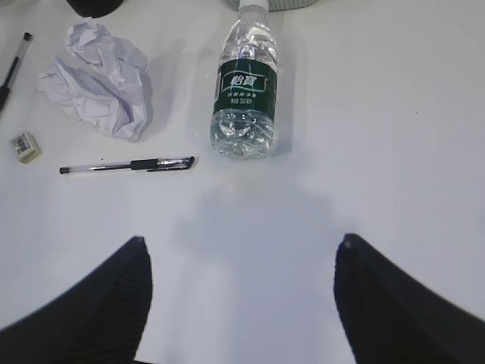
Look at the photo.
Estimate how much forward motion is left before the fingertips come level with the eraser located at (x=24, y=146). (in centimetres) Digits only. 30
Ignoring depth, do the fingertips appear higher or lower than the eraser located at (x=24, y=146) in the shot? lower
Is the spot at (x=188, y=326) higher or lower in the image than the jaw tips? lower
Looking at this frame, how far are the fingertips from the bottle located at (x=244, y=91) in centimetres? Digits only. 24
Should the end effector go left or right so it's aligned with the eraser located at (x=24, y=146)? left
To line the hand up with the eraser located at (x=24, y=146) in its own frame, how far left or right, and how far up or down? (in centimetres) left by 24; down by 8
